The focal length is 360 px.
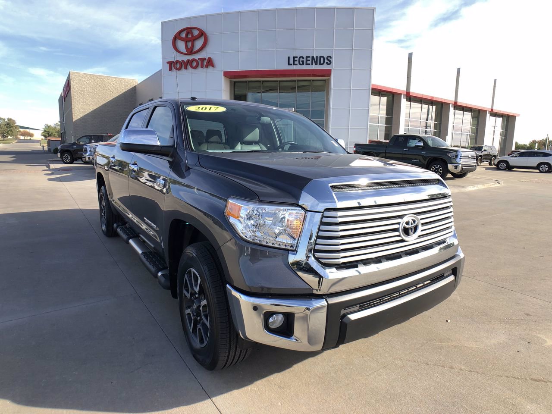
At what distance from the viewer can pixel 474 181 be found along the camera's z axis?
15422 millimetres

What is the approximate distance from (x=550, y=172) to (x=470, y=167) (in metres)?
15.5

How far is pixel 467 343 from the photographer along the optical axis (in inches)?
112

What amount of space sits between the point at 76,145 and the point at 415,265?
22.6 meters

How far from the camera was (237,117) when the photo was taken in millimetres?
3436

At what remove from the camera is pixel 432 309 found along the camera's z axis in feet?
11.0

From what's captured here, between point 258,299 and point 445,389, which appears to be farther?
point 445,389

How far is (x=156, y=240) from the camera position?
3193 millimetres

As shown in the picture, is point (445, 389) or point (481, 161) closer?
point (445, 389)

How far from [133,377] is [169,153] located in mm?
1642

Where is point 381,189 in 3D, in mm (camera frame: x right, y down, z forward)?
(627, -101, 2113)

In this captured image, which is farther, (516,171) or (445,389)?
(516,171)

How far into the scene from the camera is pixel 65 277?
395cm

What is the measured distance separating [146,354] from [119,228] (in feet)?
7.84

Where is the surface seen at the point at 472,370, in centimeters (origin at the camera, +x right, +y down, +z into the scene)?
(138, 115, 250)

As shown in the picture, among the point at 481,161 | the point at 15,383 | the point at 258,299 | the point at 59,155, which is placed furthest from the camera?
the point at 481,161

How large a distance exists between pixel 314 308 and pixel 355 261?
374mm

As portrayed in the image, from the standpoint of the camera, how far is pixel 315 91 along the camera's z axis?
23812mm

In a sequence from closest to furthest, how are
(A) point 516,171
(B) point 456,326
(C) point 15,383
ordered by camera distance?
1. (C) point 15,383
2. (B) point 456,326
3. (A) point 516,171

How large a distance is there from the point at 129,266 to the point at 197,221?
2490 mm

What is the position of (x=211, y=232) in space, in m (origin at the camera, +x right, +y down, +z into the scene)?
(-0.38, 0.15, 2.14)

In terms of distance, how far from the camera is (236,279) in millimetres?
1951

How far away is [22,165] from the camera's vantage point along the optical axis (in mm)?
20031
